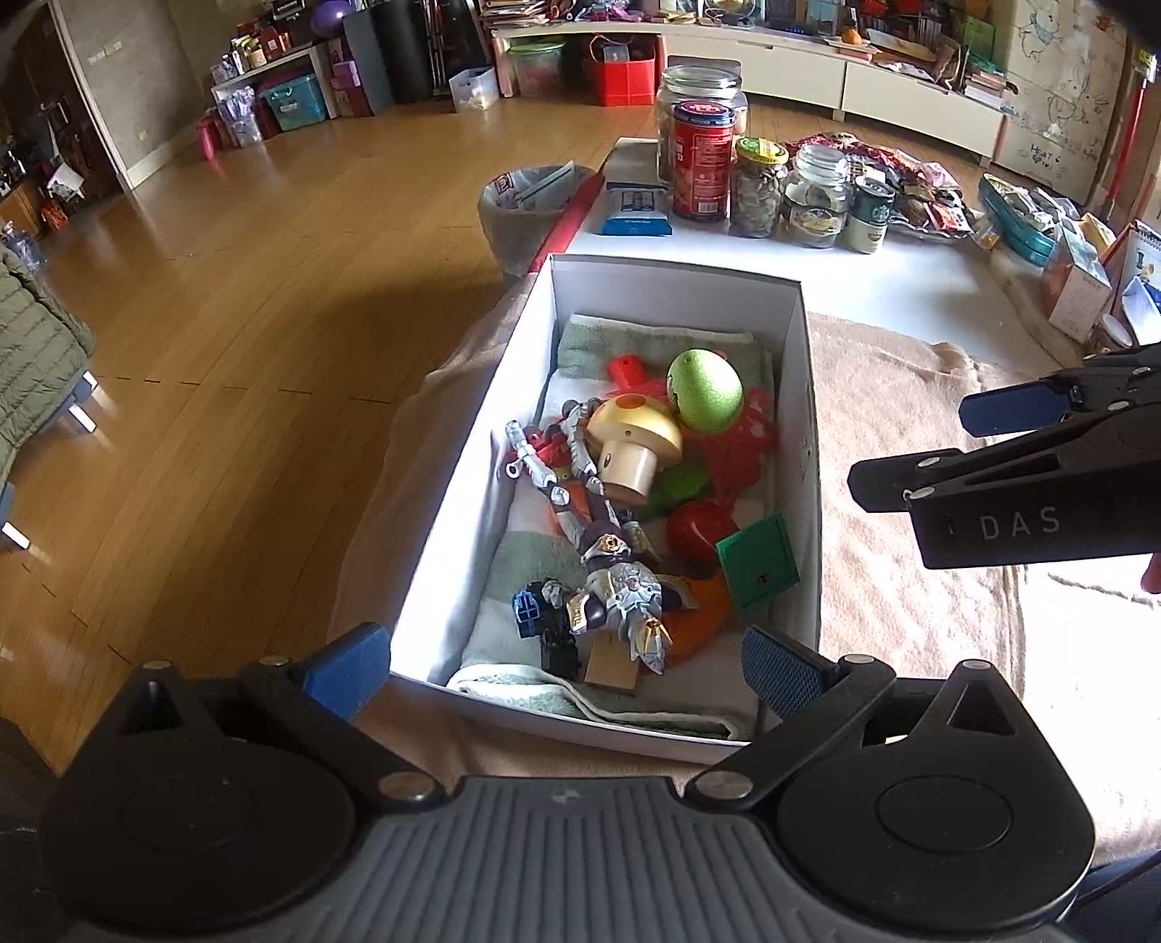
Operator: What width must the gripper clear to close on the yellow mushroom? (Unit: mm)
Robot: 55 mm
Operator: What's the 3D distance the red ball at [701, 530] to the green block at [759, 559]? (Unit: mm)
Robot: 53 mm
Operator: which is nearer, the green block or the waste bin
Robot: The green block
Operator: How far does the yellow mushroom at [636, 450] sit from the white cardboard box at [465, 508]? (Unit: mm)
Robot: 113 mm
